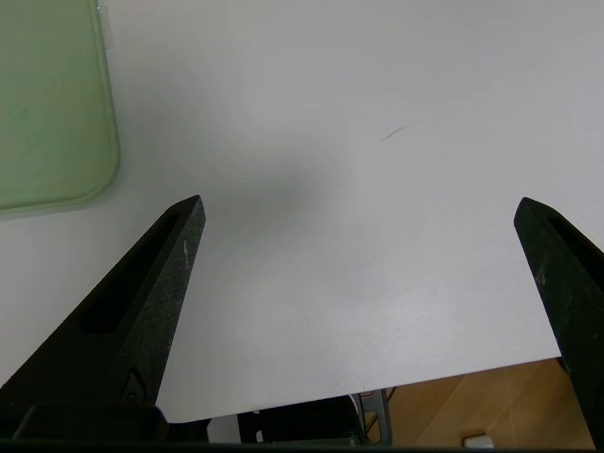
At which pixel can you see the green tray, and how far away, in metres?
(11, 106), 0.300 metres

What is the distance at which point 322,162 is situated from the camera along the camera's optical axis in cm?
30.5

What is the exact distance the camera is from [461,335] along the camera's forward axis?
307 mm

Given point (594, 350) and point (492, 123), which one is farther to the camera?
point (492, 123)

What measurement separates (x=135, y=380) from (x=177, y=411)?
0.257 metres

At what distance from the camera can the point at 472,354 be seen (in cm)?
30.7

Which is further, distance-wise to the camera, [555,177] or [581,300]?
[555,177]

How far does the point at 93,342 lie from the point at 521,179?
1.047 ft

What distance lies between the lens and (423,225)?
1.007ft

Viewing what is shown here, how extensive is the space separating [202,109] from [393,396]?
0.989 m

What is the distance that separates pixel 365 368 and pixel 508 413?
1016 mm

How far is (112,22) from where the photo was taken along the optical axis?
0.303 metres

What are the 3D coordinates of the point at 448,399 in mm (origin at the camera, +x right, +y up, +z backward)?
(395, -466, -1074)

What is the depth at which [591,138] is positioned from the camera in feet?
1.018

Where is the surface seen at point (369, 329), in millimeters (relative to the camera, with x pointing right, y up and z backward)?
(51, -78, -306)

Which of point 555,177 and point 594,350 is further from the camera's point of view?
point 555,177

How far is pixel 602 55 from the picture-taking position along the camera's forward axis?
1.023ft

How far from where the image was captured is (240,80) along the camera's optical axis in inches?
12.00
